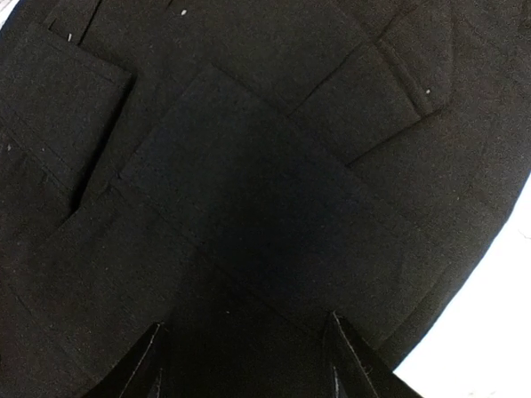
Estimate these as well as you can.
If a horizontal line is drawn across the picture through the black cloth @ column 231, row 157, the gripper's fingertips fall below it.
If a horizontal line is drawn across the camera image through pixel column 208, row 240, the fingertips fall below it.
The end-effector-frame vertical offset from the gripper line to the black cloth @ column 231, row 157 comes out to 5.1 centimetres up.
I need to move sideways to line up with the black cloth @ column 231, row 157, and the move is 0.3 centimetres left.
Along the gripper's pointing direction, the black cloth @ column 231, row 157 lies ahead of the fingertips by 3.2 centimetres.
